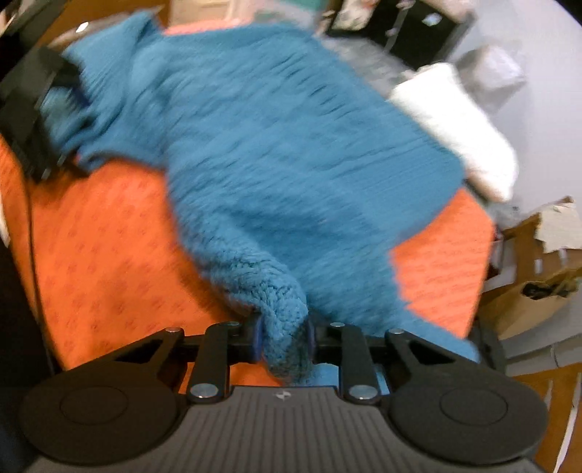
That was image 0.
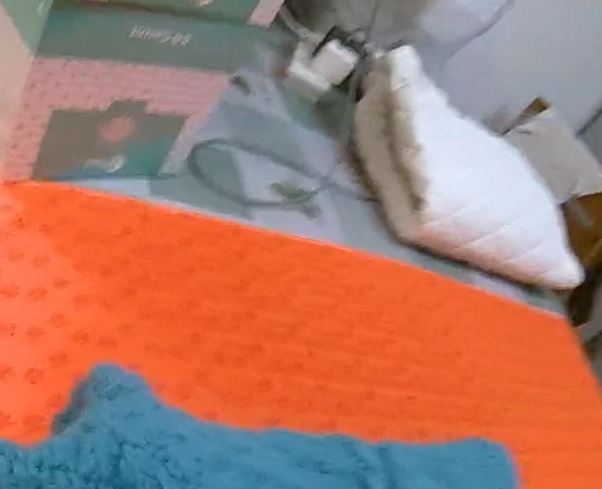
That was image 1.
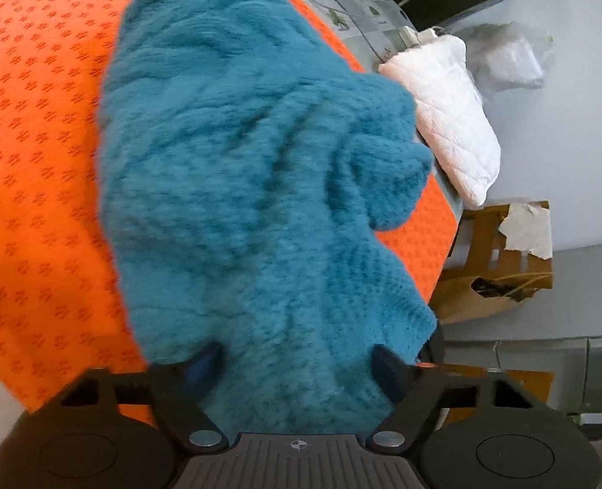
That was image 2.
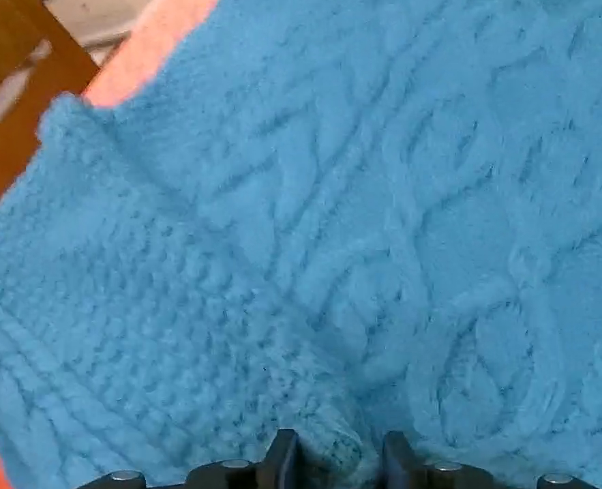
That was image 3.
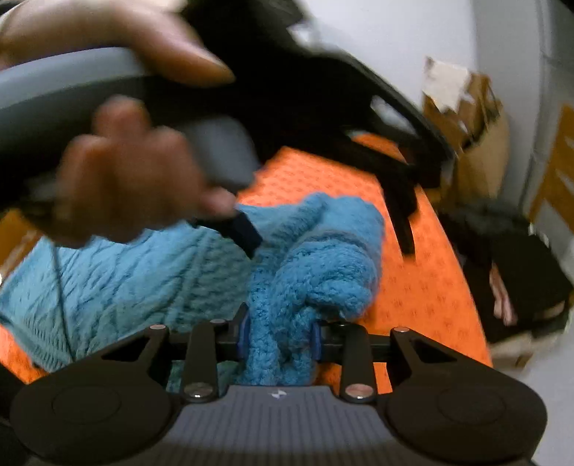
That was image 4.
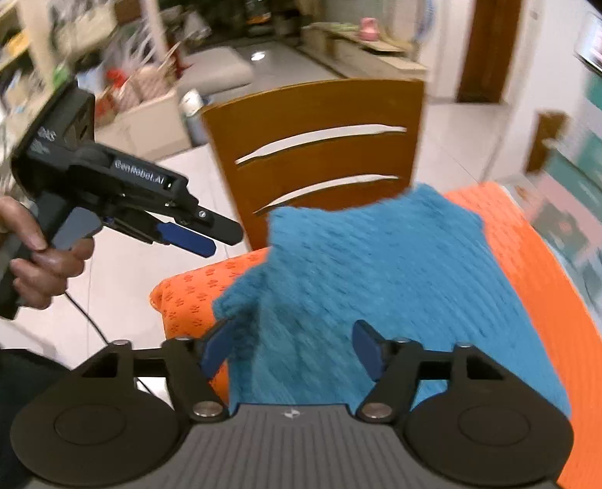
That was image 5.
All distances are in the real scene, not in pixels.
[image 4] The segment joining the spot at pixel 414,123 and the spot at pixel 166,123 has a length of 3.7 inches.
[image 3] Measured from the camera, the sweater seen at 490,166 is 8.8 inches away.
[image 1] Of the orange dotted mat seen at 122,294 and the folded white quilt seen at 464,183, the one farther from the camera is the folded white quilt.
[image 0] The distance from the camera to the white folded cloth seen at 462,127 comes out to 15.9 inches.
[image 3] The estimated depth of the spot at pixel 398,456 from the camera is 4.2 inches.
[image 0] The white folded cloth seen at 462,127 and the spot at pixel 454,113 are 1.4 inches apart.
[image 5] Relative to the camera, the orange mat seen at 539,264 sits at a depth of 13.4 inches.
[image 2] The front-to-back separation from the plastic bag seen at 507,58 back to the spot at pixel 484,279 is 12.1 inches.
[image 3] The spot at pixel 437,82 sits 10.4 inches from the camera.
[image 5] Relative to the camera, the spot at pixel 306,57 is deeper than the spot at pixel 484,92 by 20.8 inches.
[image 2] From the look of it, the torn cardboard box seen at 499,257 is 36.6 inches from the camera.
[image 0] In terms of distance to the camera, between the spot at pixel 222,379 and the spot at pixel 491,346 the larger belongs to the spot at pixel 491,346.
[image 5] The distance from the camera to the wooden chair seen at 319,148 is 20.7 inches.
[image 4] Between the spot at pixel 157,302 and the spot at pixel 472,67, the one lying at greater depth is the spot at pixel 472,67.
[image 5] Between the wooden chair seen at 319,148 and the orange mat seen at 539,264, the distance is 17.5 inches.
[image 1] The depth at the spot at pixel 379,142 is 26.8 inches.
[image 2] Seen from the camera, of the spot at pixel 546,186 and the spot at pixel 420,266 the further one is the spot at pixel 546,186.
